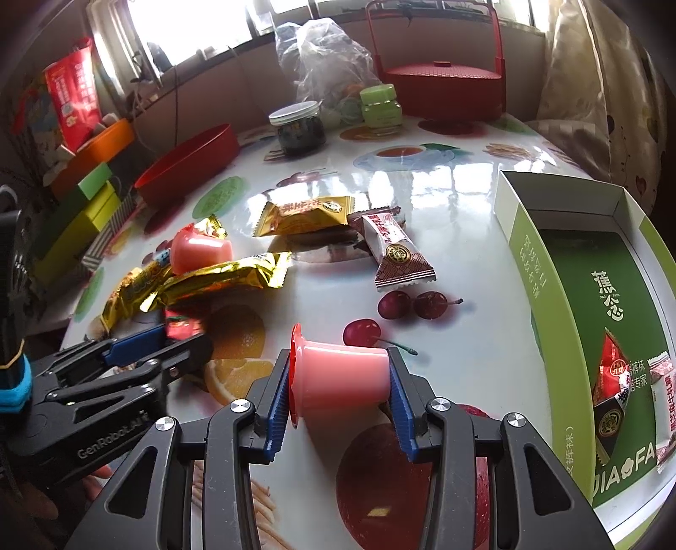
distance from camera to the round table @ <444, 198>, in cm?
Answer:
around 19.2 cm
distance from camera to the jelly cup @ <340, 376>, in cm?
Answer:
around 9.5 cm
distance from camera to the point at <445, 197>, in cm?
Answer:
around 19.2 cm
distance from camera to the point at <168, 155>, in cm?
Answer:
around 42.2 cm
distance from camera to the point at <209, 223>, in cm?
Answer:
around 22.5 cm
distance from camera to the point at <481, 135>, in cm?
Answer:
around 25.8 cm
